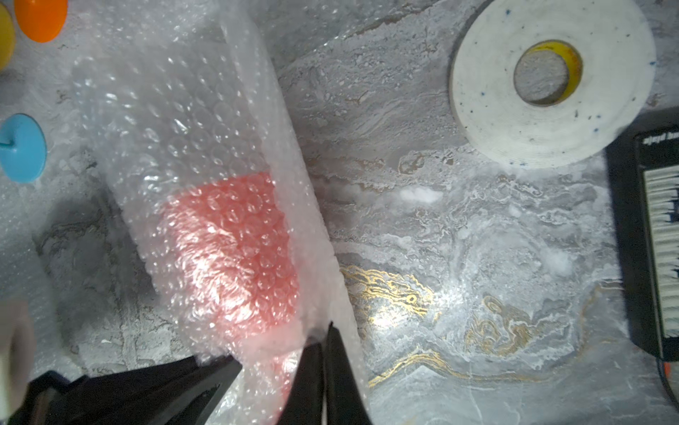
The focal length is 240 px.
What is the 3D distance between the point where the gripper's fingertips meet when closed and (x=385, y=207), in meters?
0.131

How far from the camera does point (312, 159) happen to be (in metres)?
0.214

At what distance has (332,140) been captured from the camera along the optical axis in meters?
0.210

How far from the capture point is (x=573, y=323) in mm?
185

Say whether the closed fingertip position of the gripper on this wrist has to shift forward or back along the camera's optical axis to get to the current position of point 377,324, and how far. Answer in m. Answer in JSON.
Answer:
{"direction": "forward", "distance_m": 0.119}

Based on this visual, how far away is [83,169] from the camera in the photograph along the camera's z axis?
10.34 inches

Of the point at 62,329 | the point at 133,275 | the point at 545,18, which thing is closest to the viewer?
the point at 545,18

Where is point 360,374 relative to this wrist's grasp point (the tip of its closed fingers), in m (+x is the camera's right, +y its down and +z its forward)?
(0.025, 0.086, 0.117)

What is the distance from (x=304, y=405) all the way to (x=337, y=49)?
227 mm

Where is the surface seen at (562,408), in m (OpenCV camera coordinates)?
(0.185, 0.149, 0.190)

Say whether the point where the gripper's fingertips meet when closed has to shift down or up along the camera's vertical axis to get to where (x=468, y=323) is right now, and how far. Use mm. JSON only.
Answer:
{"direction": "down", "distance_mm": 38}

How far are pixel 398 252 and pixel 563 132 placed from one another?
0.142m

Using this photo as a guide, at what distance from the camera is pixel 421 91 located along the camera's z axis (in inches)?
7.64

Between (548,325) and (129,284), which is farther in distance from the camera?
(129,284)

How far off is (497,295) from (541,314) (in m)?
0.034

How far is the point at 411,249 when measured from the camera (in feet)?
0.671

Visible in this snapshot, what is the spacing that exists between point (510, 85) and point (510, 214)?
0.090 metres

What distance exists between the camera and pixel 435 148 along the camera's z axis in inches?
7.72

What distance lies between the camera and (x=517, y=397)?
0.196 meters

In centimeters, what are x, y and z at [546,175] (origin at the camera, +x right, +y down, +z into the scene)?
(16.4, -2.4, 18.2)

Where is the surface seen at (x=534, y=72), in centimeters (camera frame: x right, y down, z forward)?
(15.2, -9.6, 17.8)

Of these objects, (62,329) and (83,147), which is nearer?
(83,147)

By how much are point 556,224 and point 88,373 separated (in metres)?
0.503

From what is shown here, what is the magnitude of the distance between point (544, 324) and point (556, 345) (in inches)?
0.70

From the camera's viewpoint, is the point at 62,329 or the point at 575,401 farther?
the point at 62,329

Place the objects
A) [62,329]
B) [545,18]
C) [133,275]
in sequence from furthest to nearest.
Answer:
[62,329]
[133,275]
[545,18]

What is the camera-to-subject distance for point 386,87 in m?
0.199
